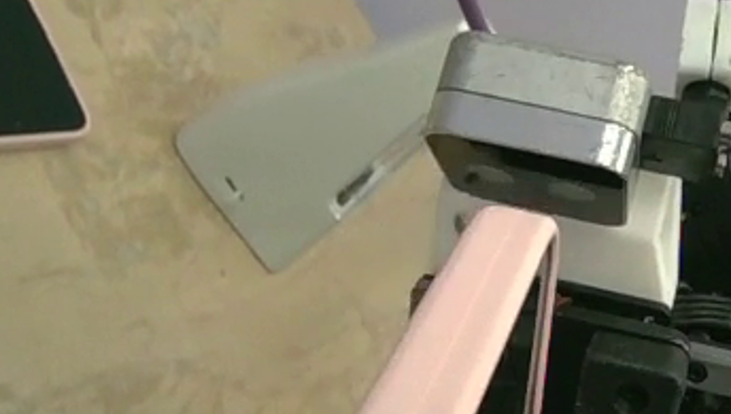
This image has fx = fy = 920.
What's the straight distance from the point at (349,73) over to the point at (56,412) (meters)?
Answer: ~0.237m
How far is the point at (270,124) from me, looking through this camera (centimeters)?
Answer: ~57.4cm
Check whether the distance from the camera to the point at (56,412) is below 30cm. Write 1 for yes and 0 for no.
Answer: 0
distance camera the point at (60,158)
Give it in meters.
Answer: ~0.538m
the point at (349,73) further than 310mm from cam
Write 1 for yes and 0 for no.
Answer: 1
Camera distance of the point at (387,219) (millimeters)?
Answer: ~733mm
